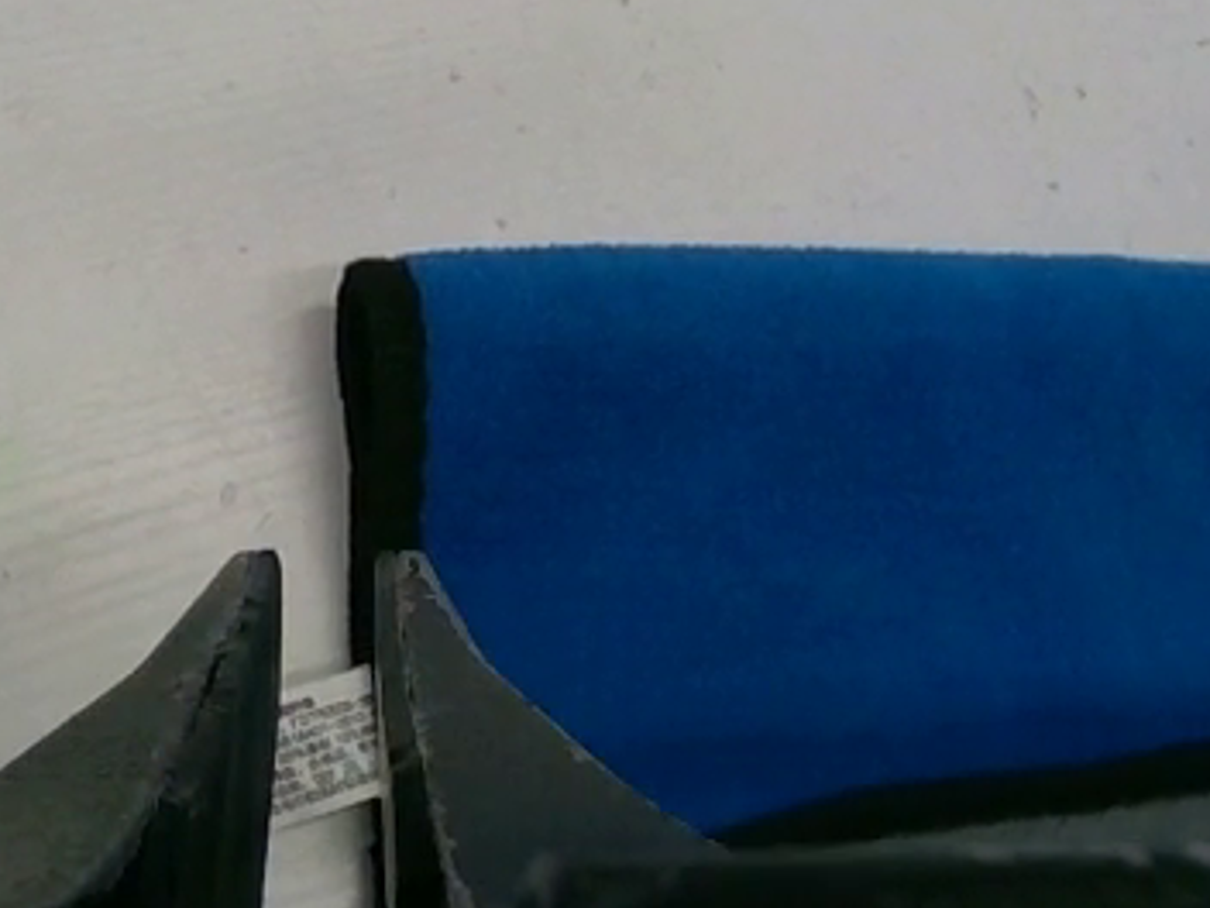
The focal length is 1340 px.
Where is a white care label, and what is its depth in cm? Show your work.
Location: (328, 720)
Edges: (326, 679), (326, 813)
Size in pixels = 813 - 679 = 134 px
Physical size ~ 2.1 cm
Depth = focal length * physical size / size in pixels = 1340 * 2.1 / 134 = 21.0 cm
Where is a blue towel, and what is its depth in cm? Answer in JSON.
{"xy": [854, 541], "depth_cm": 25.0}
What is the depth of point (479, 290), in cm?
23.3
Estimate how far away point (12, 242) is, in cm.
22.7
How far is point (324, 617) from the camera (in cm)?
22.6
